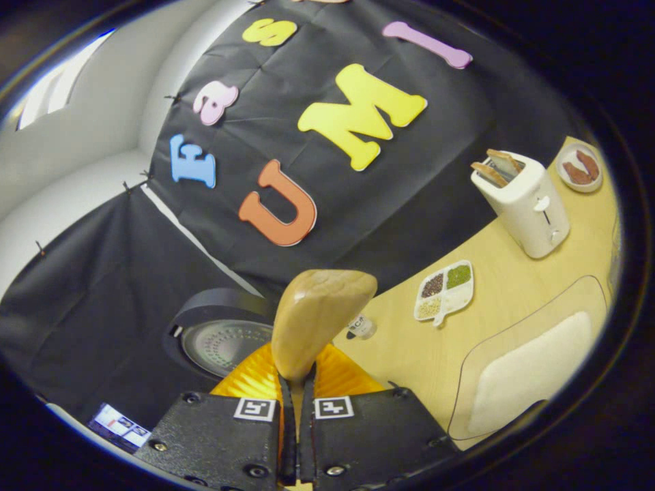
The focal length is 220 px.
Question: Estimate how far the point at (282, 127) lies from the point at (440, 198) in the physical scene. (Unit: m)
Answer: Roughly 0.592 meters.

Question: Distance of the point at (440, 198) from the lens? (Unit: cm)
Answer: The point at (440, 198) sits about 59.4 centimeters away.

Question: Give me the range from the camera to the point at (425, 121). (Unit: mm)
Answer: 500 millimeters, roughly.

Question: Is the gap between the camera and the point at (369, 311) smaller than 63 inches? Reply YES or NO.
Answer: YES

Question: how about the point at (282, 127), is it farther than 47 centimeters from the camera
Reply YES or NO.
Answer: YES

